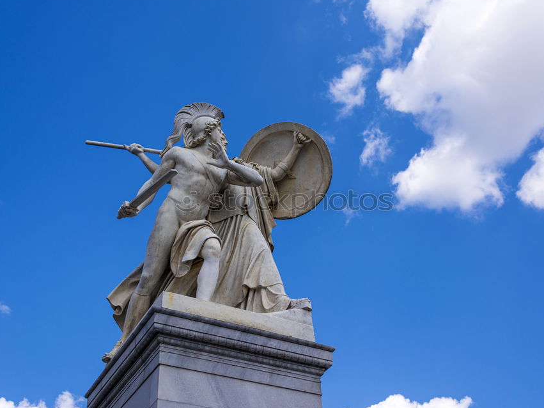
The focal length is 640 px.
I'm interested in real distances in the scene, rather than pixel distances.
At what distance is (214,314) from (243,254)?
1.73m

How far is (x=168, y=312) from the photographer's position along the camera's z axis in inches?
299

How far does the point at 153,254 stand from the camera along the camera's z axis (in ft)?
31.2

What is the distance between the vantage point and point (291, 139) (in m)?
11.3

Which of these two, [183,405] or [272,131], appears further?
[272,131]

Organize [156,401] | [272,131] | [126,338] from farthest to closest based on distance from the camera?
[272,131]
[126,338]
[156,401]

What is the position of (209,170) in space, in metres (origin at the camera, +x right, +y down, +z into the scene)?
(-0.99, -0.53, 10.17)

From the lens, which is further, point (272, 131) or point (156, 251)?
point (272, 131)

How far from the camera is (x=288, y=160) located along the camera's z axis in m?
11.1

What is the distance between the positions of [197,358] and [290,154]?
15.1 ft

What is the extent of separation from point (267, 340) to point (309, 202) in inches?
140

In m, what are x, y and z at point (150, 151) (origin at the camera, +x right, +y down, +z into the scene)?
(-2.14, -0.92, 11.40)

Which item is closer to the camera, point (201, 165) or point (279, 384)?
point (279, 384)

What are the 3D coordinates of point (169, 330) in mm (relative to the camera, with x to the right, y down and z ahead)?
(-1188, 1464, 7463)

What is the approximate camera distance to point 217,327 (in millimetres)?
7753

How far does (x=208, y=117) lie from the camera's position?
10.9 meters

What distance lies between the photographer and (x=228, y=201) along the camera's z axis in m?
10.3

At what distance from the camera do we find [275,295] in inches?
356

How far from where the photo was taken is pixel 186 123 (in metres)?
11.0

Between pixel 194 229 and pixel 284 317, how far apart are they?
1.98 meters

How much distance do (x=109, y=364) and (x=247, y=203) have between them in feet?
10.7

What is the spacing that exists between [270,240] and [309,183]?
1312 mm

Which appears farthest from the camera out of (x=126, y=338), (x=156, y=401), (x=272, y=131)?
(x=272, y=131)
